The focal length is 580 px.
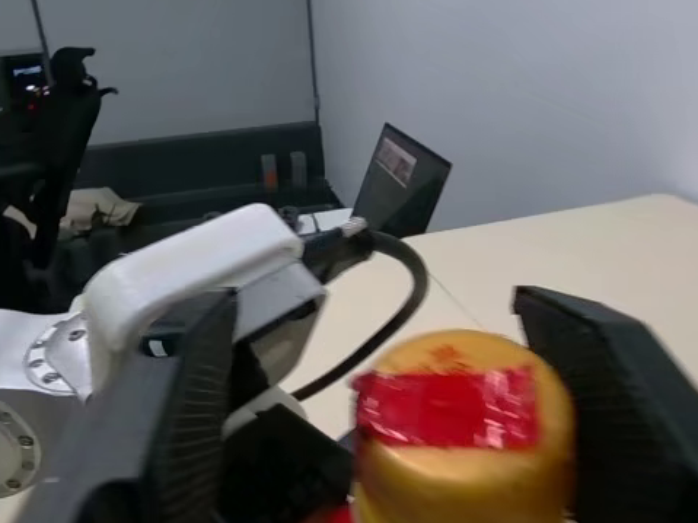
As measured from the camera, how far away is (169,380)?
6.9cm

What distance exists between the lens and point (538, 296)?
95mm

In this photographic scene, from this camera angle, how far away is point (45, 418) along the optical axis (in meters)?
0.18

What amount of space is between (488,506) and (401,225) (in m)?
0.87

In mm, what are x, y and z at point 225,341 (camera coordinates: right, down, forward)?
(-20, 13, 92)

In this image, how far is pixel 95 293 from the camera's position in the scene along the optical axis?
110 millimetres

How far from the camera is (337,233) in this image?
0.15m

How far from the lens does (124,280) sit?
0.11m

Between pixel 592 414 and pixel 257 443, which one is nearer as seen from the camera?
pixel 592 414

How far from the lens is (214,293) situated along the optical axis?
0.10 m

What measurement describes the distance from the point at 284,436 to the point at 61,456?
0.08m

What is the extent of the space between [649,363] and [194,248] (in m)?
0.08

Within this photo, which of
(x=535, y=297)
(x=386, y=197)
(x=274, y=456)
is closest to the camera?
(x=535, y=297)

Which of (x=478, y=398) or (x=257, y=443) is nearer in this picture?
(x=478, y=398)

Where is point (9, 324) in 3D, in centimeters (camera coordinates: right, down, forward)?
(-12.7, 2.4, 20.5)

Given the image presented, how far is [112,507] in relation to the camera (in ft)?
0.20

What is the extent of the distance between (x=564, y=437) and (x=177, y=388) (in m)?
0.05

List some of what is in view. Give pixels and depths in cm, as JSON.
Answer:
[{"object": "cap", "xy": [464, 439], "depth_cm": 7.7}]
